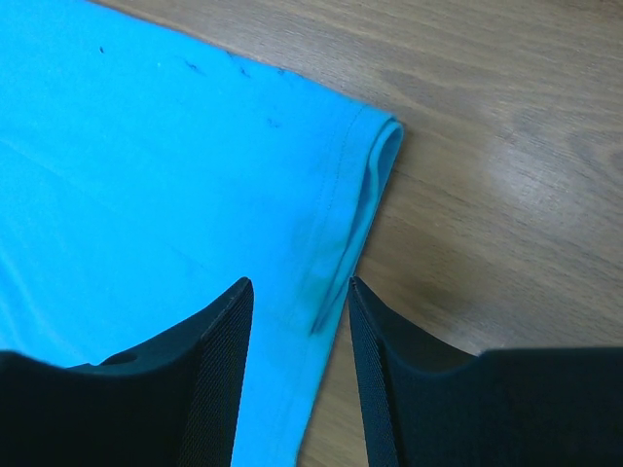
<question>What's the left-right separation from the fingertips to the turquoise cloth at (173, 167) (centimetres)? Round it. Leave out the unit. Use signs: + is right.</question>
<answer>-7</answer>
<question>How far ahead along the tool axis is the turquoise cloth from the TCP (centimetres)? Round it. Leave out the unit.</question>
<answer>8</answer>
